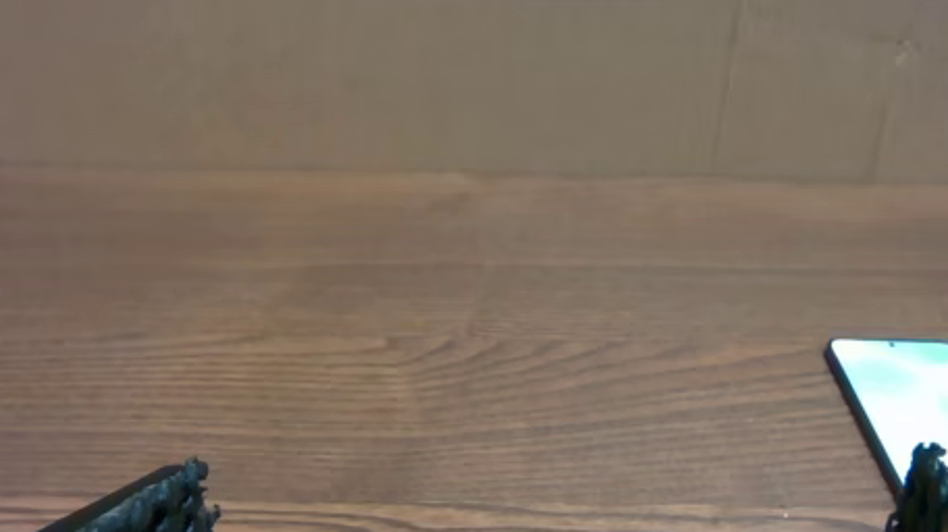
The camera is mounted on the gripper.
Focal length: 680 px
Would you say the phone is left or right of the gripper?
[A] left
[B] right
B
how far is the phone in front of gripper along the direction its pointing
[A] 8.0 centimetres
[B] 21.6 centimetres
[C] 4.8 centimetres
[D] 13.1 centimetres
B
